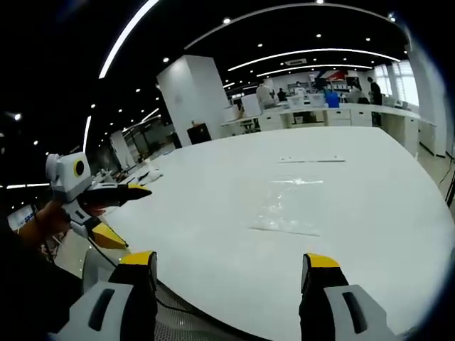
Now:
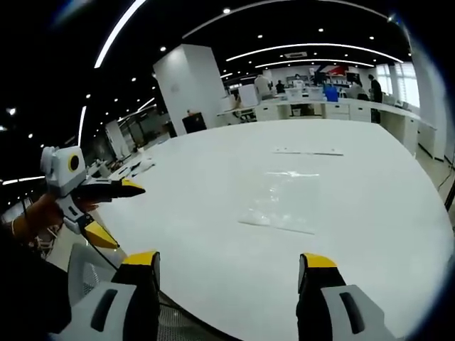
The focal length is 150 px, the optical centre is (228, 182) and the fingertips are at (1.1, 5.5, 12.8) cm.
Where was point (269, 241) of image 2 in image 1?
[277, 245]
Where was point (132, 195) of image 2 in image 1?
[139, 198]
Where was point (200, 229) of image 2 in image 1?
[209, 235]
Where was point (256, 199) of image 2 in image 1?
[262, 207]
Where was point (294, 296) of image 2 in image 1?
[298, 296]
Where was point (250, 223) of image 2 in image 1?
[259, 228]
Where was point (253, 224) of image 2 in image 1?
[261, 230]
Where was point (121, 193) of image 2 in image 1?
[128, 197]
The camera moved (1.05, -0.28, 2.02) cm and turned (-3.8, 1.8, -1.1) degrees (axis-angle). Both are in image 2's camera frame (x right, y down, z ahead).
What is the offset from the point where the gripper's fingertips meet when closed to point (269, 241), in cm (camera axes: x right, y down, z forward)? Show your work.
In image 1: (277, 245)
Lens distortion: small
Without the rotation = (277, 245) rotated by (3.8, -1.8, 1.1) degrees = (270, 234)
Disparity in y = 234 - 241 = -7 px, too small to triangulate
Depth by eye: about 26.9 cm
Right of the camera: about 8.0 cm
Down from the camera: about 11.7 cm
Offset = (right, down, depth) - fingertips = (8.0, 11.7, 26.9) - (1.1, 5.5, 12.8) = (6.9, 6.2, 14.1) cm
Between the fingers? no
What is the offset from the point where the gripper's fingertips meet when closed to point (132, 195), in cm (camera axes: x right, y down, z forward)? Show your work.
In image 1: (139, 198)
Lens distortion: too large to triangulate
Depth by eye: about 23.6 cm
Right of the camera: about -17.6 cm
Down from the camera: about 2.5 cm
Offset = (right, down, depth) - fingertips = (-17.6, 2.5, 23.6) - (1.1, 5.5, 12.8) = (-18.7, -3.0, 10.8) cm
Between the fingers? no
